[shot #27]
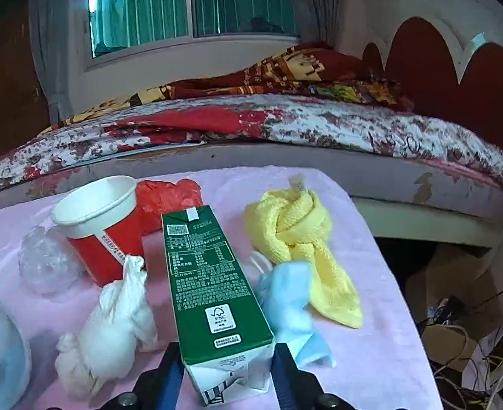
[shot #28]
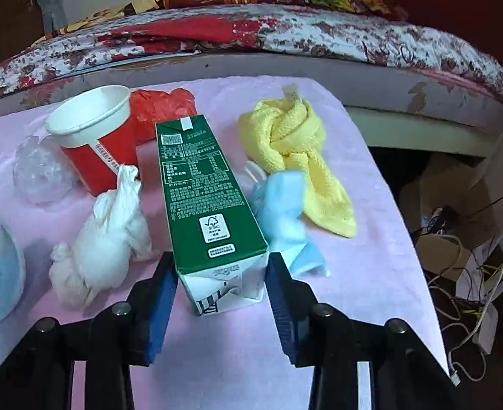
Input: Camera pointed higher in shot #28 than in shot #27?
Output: no
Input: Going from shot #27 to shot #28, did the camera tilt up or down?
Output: down
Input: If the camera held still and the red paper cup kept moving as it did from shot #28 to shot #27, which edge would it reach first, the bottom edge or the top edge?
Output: the bottom edge
